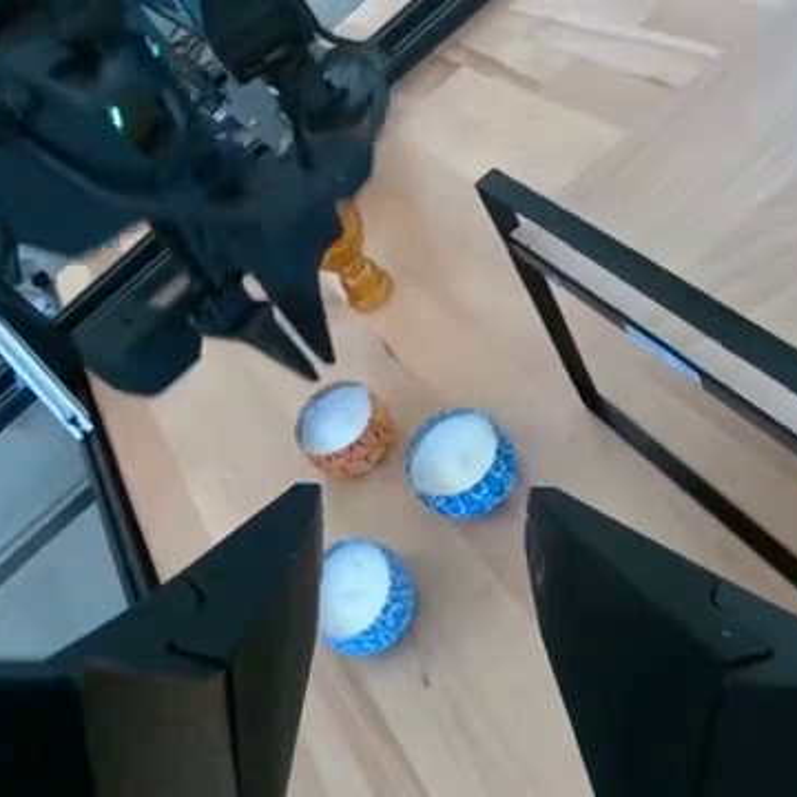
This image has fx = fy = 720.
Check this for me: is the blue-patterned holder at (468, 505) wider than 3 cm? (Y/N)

Y

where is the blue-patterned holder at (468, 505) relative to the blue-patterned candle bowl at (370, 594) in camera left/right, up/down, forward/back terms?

5.4 cm right, 4.6 cm up, 1.1 cm forward

